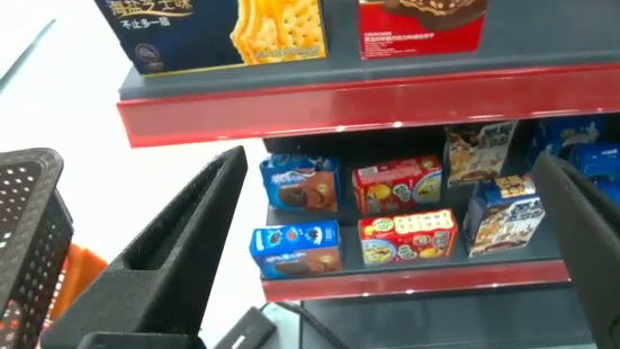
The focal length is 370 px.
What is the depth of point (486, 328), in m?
0.962
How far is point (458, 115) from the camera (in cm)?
30.3
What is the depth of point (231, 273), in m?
1.129
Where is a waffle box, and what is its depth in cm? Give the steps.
Location: (421, 14)
Endpoints: (359, 18), (484, 18)
Apparent size = 484 - 359 = 125 px
Actual size: about 9.4 cm
Depth = focal length * actual size / apparent size = 370 * 9.4 / 125 = 27.8 cm
